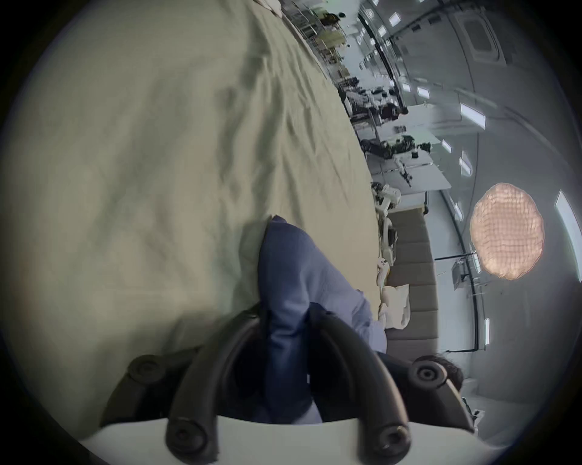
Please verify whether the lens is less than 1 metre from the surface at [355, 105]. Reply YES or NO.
NO
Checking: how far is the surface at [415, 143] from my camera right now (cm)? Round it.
203 centimetres
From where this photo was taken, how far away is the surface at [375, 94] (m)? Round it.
2.56 metres
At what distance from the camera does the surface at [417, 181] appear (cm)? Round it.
252 centimetres
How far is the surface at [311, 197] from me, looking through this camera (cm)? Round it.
22 centimetres
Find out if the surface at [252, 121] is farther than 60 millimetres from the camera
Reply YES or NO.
YES
